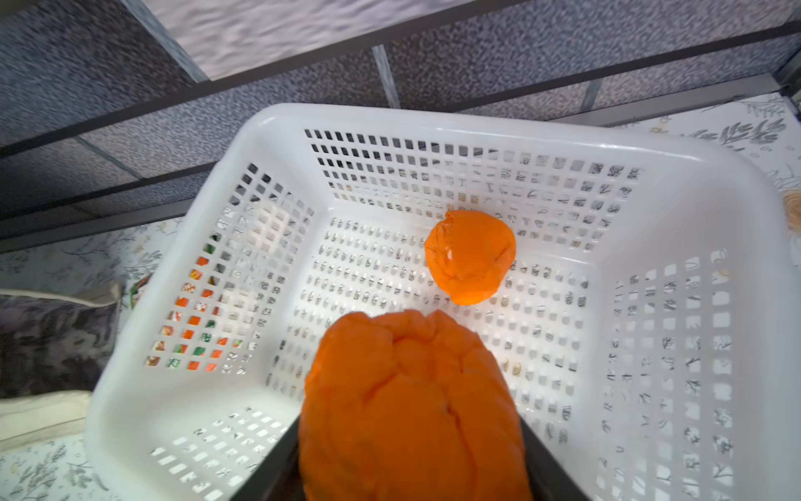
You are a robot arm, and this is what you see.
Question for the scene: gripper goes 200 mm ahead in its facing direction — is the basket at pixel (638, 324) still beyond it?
Nope.

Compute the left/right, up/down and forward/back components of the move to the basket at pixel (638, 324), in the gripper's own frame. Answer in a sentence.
In the gripper's own frame, the offset from the fingertips to the basket at pixel (638, 324) is 158 mm to the right, 38 mm down and 88 mm forward.

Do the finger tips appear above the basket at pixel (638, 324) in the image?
Nope.

